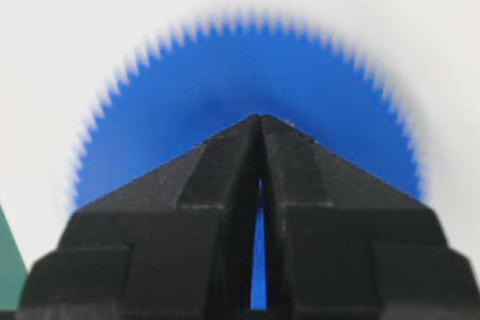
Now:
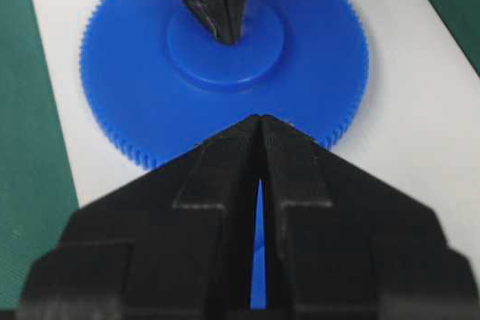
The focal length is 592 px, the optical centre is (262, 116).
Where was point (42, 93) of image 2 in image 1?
out of view
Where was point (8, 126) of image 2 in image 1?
out of view
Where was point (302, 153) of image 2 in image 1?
on the gripper
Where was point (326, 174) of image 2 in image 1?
on the gripper
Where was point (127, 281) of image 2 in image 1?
on the gripper
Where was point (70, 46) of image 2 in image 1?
out of view
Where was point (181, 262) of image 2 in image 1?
on the gripper
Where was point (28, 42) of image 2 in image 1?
out of view
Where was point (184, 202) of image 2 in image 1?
on the gripper
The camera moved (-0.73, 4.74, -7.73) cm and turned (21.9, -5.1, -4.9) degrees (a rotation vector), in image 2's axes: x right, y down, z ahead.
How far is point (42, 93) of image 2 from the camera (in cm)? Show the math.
Same point in image 1: out of view, so can't triangulate
Estimated depth ≈ 33.3 cm
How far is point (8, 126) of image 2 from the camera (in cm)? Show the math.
Same point in image 1: out of view, so can't triangulate
Estimated depth ≈ 32.3 cm
